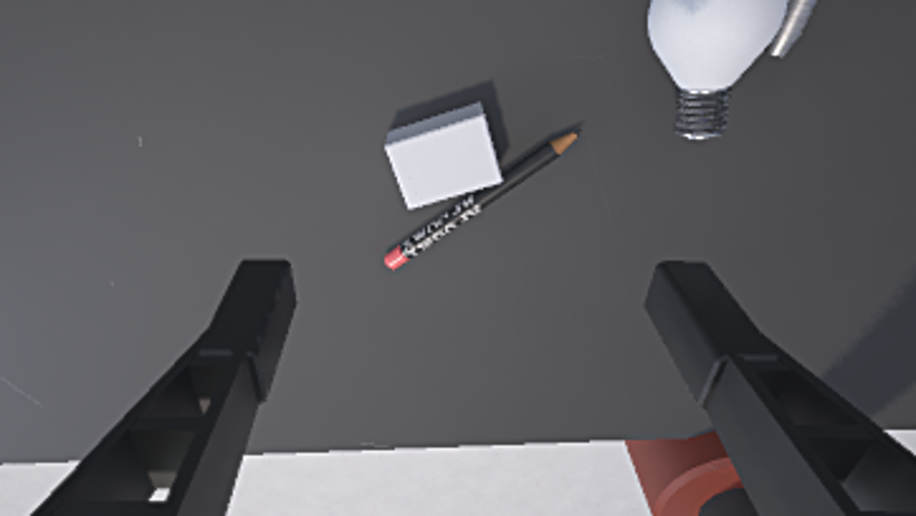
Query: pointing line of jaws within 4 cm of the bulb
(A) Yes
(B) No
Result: B
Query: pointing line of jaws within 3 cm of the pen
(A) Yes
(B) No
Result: B
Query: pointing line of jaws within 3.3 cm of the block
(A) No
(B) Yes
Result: B
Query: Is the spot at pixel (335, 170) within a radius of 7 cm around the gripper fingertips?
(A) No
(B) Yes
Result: A
